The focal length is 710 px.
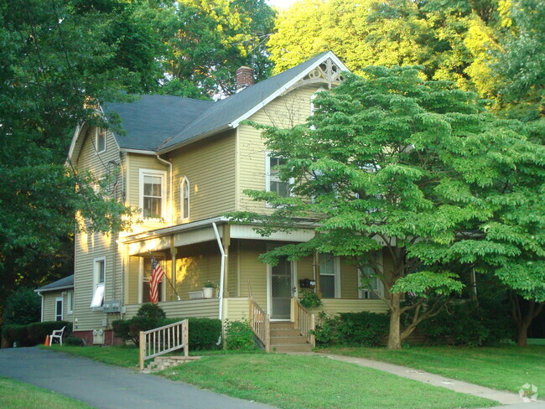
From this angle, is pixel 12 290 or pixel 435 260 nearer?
pixel 435 260

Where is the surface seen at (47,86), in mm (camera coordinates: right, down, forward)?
(-5082, -2660, 16078)

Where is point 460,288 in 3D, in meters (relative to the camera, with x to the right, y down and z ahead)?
(4.54, 2.03, 17.19)

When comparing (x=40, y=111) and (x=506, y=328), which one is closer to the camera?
(x=40, y=111)

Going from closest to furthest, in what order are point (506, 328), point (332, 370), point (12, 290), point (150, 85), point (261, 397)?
point (261, 397) < point (332, 370) < point (506, 328) < point (150, 85) < point (12, 290)

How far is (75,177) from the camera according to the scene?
16312 millimetres

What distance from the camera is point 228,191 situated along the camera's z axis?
2256cm

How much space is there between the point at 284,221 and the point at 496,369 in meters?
7.00

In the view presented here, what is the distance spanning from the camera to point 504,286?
855 inches

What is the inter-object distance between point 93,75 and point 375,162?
7660 millimetres

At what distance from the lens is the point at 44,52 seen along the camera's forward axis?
53.0ft

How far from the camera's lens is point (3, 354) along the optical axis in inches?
909

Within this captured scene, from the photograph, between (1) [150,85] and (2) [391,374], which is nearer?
(2) [391,374]

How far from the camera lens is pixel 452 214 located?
55.5ft

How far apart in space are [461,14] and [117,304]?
20.3m

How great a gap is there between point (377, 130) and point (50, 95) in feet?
26.4

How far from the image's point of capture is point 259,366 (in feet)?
51.0

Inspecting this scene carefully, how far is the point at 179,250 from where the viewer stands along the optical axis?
81.1 feet

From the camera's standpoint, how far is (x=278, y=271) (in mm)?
23188

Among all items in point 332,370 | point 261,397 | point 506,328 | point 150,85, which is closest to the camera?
point 261,397

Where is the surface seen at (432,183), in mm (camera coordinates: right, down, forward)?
(4307, -554, 19203)

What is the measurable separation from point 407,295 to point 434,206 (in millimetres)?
5488

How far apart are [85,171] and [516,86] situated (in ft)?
45.6
